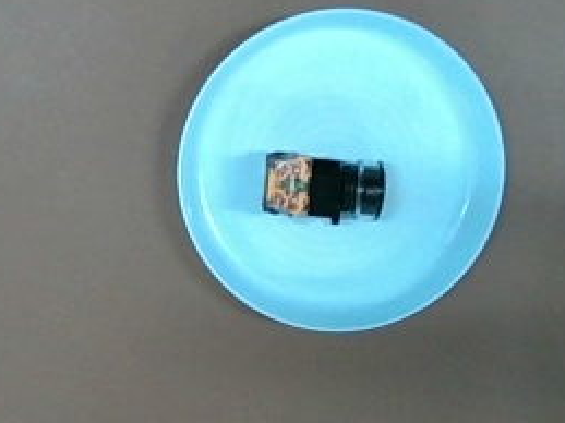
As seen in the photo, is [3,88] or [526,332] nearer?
[3,88]

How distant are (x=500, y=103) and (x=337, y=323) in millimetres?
161

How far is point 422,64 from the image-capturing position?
19.80 inches

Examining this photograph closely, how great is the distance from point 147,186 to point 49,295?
0.090m

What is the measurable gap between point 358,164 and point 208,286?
0.381ft

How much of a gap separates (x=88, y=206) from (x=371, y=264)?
0.568 feet

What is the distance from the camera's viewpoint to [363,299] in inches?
20.33

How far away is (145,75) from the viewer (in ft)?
1.620

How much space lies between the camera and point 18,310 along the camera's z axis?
1.645 ft

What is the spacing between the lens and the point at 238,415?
525mm

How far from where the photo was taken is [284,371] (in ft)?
1.723

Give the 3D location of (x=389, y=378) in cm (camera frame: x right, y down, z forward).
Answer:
(6.4, 10.2, 53.3)

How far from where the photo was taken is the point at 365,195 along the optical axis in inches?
18.91

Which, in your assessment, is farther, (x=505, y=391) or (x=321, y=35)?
(x=505, y=391)

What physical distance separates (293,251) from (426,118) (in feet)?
0.360

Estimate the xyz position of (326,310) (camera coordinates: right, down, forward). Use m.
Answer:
(0.025, 0.059, 0.512)

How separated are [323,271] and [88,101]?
0.173 metres

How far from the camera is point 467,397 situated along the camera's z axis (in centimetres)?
54.0

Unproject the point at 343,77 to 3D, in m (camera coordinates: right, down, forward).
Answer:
(0.034, -0.078, 0.503)

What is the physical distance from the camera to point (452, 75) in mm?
500
